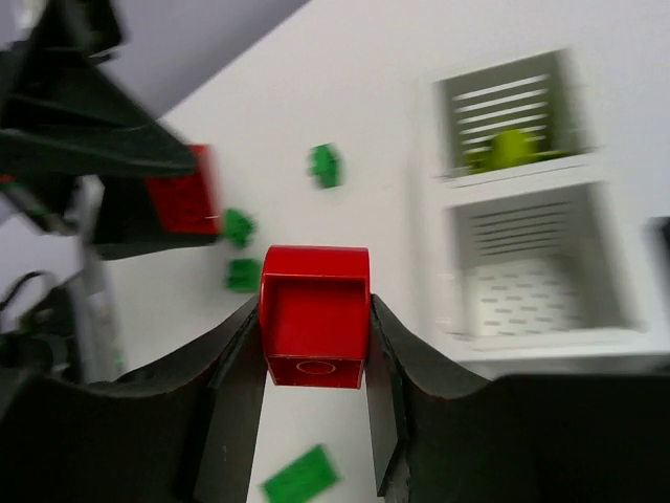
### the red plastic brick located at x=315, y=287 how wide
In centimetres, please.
3.3 cm.

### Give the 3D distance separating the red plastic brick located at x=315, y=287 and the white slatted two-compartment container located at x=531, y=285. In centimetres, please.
22.8 cm.

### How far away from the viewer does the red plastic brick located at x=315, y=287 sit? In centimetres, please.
12.5 cm.

